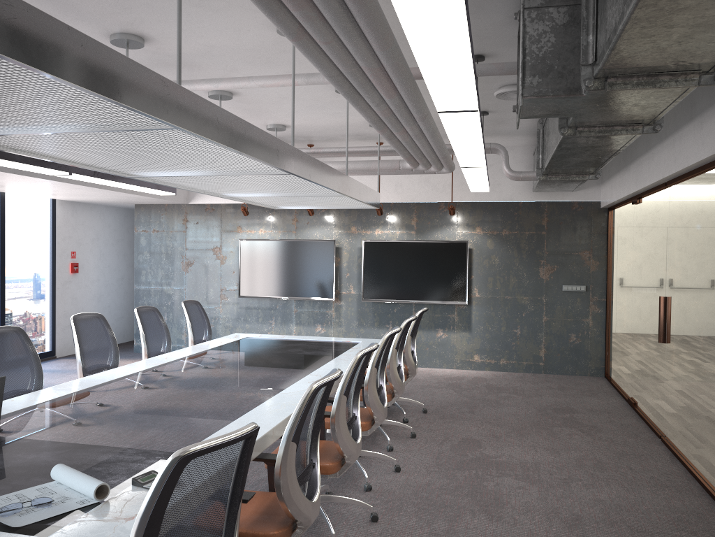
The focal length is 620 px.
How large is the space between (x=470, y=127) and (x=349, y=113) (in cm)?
384

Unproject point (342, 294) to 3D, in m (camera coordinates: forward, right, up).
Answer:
(9.79, -0.24, -0.41)

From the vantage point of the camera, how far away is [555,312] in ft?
29.8

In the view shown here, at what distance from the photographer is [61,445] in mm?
3113

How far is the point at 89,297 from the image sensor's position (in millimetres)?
10789

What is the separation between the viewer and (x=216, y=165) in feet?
13.8

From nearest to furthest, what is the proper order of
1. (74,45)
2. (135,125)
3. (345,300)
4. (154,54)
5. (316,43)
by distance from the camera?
(74,45) → (135,125) → (316,43) → (154,54) → (345,300)

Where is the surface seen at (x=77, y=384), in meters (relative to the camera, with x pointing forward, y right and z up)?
(4.51, -2.04, -0.85)

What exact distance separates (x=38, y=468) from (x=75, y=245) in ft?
27.6

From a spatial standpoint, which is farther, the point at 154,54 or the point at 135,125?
the point at 154,54

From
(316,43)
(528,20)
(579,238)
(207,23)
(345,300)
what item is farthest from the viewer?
(345,300)

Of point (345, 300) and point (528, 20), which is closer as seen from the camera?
point (528, 20)

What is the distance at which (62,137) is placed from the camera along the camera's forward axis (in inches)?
127

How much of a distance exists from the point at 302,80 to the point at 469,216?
483 centimetres

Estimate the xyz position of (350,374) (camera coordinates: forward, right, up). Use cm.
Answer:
(368, -4, -63)

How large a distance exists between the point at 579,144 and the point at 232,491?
4252mm

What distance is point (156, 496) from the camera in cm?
179

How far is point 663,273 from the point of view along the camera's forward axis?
5.96 meters

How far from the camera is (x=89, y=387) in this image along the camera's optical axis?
4.44 metres

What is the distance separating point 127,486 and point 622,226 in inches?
279

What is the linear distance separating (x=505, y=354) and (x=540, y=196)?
2.38 meters

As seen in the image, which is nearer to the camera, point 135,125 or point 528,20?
point 135,125

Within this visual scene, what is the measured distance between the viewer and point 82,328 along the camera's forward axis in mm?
5443
